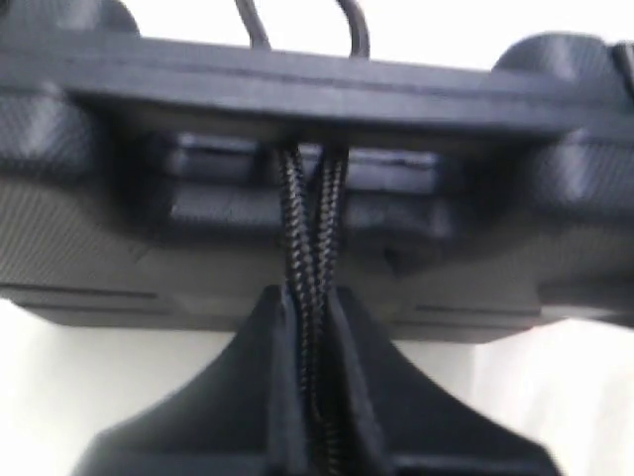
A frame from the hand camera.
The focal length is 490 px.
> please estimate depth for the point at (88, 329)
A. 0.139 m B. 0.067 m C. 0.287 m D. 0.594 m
C
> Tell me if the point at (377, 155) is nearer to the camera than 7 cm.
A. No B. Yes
A
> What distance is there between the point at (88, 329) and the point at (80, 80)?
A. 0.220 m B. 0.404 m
A
